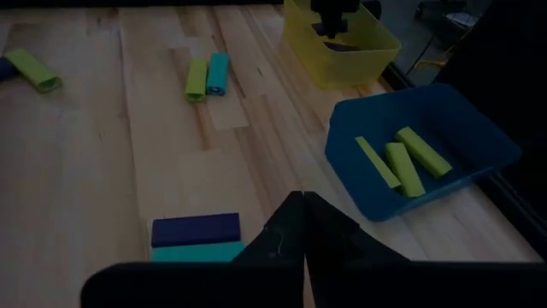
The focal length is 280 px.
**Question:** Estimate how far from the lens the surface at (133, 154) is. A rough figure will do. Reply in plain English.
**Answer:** The depth is 30 centimeters.

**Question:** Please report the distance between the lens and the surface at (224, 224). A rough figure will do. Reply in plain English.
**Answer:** Its depth is about 25 centimeters.

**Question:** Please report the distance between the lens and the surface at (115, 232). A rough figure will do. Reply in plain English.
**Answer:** Estimated at 25 centimeters.

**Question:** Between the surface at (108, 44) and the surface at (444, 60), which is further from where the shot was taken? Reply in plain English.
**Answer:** The surface at (444, 60) is farther.

